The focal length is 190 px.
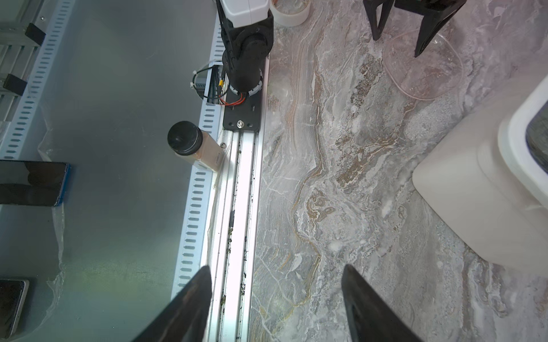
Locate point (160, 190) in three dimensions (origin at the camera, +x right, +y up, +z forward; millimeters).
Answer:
(-210, -41, 349)

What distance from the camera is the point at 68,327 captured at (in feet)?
0.995

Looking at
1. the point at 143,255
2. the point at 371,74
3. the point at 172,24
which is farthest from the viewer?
the point at 172,24

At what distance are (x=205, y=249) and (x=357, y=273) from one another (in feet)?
0.982

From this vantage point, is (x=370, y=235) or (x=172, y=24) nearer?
(x=370, y=235)

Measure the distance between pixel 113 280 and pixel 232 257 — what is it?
0.197 metres

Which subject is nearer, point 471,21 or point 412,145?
point 412,145

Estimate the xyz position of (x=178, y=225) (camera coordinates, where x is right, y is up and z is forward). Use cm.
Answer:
(-17.0, -9.6, 33.6)

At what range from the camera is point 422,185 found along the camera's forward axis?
32.2 centimetres

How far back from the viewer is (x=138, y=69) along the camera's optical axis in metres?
0.406

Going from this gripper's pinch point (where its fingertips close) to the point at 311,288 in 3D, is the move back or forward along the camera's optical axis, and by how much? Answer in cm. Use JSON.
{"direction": "forward", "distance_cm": 21.8}

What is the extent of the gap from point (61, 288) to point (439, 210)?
634 mm

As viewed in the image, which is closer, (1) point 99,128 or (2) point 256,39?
(2) point 256,39

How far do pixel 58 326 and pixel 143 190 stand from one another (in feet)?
0.742

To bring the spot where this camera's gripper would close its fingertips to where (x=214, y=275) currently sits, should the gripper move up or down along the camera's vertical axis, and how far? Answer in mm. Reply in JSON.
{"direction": "down", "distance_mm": 119}

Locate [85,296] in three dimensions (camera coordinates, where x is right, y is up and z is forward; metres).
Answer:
(-0.310, -0.198, 0.313)

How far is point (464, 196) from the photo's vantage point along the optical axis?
25.8cm

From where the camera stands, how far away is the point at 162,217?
1.111 feet

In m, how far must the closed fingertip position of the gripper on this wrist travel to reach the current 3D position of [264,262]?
0.250

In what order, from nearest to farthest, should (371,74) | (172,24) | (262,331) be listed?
(262,331) < (371,74) < (172,24)

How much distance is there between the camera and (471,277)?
31.2 cm

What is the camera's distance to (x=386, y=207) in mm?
339

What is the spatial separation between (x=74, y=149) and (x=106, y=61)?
0.607ft

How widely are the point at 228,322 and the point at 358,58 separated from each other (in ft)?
1.702

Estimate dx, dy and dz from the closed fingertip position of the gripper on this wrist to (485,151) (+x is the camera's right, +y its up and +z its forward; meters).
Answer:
(0.230, 0.066, 0.115)

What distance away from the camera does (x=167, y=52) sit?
0.414m

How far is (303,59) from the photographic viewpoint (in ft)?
1.333
